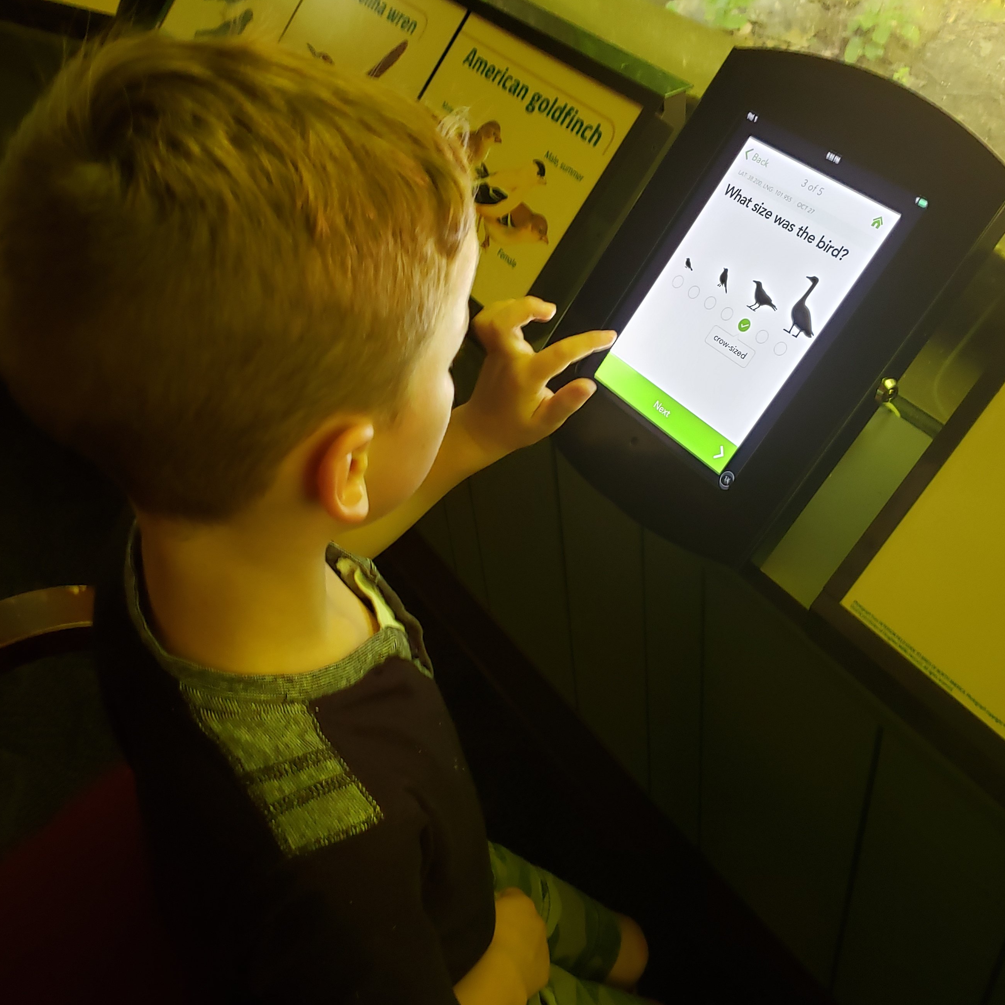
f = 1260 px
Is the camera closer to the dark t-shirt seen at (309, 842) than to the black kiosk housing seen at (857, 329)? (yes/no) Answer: yes
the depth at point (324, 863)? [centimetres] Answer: The camera is 49.4 centimetres from point (324, 863).
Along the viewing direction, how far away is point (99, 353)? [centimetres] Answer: 46.4 centimetres or so.
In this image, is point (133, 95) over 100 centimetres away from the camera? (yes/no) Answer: no
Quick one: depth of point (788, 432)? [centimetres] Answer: I'd say 60.5 centimetres.
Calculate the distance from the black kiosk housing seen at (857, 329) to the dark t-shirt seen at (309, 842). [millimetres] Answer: The distance is about 331 millimetres.
